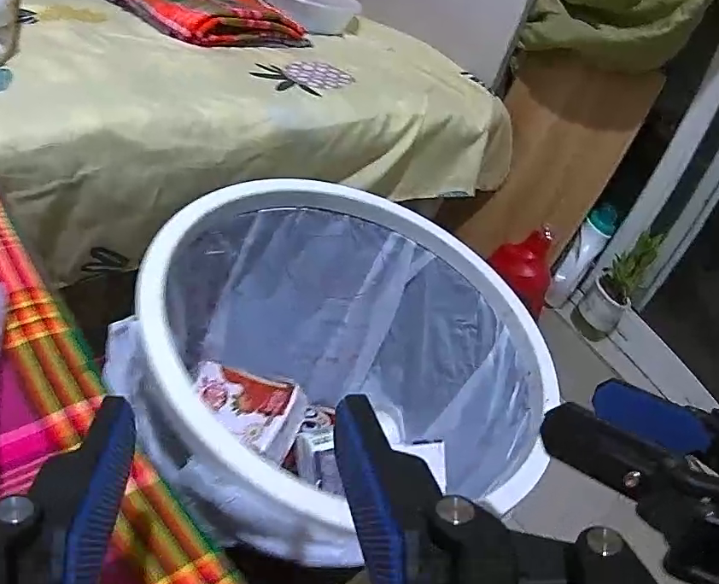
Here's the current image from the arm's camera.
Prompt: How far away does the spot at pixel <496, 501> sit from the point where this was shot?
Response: 0.220 m

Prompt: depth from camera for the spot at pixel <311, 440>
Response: 0.325 m

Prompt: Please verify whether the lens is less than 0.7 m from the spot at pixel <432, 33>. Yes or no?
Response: no

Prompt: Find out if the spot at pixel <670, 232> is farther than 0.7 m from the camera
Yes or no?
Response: yes

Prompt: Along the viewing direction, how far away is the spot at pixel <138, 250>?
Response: 0.570 m

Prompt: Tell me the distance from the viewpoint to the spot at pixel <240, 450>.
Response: 0.190 m

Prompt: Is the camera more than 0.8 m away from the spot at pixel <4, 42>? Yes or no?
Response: no

